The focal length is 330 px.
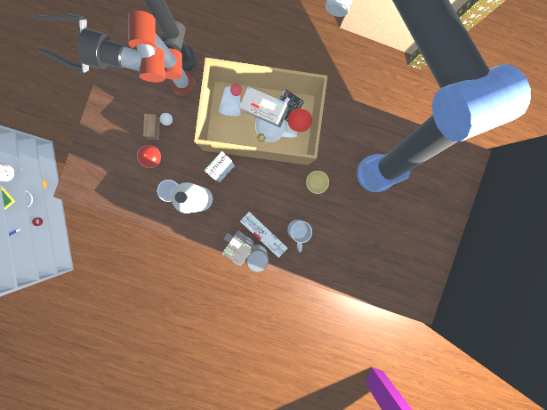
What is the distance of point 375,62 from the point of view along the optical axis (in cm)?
214.8

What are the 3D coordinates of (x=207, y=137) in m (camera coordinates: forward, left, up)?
(1.171, 0.235, 0.241)

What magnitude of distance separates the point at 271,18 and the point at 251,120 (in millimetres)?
1294

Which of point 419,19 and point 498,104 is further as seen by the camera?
point 419,19

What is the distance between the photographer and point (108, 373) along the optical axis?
2065 mm

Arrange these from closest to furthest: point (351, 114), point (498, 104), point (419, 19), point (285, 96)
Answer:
point (498, 104) < point (419, 19) < point (285, 96) < point (351, 114)

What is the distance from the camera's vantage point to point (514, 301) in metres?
0.91

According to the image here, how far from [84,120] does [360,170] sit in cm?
99.1

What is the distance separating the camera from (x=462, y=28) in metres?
0.59

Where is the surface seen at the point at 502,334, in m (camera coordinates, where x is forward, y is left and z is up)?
(0.913, -0.629, -0.357)

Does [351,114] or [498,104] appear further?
[351,114]

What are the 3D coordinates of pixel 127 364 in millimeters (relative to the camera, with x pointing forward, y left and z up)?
(2071, 924, -1008)

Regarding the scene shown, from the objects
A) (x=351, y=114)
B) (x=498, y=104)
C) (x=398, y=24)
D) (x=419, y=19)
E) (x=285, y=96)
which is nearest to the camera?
(x=498, y=104)

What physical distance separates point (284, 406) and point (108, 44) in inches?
86.79

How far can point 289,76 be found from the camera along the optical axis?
1.05m

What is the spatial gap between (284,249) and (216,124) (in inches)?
19.79

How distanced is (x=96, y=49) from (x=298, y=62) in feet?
5.10

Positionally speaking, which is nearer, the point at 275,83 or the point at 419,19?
the point at 419,19

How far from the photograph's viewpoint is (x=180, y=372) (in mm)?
2089

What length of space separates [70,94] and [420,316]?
7.463 ft

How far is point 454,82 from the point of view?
1.941 feet

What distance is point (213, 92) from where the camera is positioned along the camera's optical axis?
1.17 m

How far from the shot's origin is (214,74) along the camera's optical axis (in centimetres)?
110.7
